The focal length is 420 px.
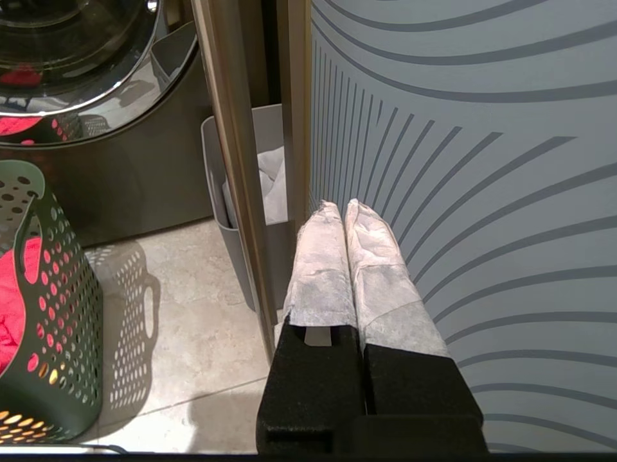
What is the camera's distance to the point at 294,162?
32.9 cm

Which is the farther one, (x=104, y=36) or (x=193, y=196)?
(x=193, y=196)

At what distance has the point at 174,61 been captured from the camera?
0.631m

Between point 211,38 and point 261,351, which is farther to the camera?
point 261,351

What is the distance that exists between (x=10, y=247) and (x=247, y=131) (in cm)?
69.1

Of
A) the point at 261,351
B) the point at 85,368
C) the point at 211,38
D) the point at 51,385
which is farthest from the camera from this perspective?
the point at 261,351

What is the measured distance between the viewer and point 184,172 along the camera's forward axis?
0.804 meters

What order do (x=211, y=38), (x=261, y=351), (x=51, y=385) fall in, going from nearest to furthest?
1. (x=211, y=38)
2. (x=51, y=385)
3. (x=261, y=351)

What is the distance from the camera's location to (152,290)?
84.3 centimetres

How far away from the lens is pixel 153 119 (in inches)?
27.42

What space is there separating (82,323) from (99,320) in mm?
106

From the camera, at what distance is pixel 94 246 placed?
2.923ft

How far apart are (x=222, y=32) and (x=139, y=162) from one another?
0.597m

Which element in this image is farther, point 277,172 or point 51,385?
point 277,172

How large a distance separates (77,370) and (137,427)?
150mm

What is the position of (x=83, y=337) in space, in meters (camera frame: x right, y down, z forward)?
(-0.358, 0.170, 0.657)

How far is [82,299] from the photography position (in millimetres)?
689

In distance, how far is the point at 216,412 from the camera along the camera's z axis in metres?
0.705

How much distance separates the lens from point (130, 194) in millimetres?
803

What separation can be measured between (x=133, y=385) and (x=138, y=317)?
132 mm

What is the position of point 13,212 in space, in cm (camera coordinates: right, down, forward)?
(-50.4, -3.3, 70.6)

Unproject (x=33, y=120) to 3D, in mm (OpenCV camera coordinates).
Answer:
(-418, -169, 629)

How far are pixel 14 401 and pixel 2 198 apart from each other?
0.360 m
